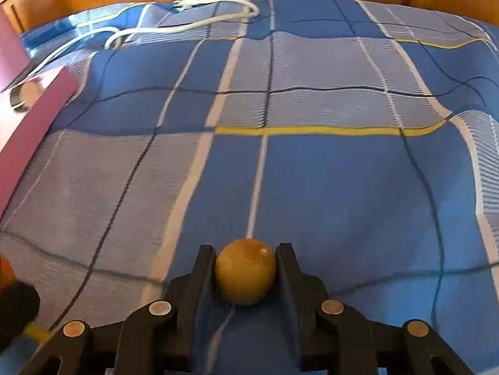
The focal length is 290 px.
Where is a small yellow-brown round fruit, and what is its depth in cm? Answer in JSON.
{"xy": [246, 264], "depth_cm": 10.6}
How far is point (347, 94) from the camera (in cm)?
20.0
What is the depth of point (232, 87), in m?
0.22
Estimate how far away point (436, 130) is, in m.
0.16
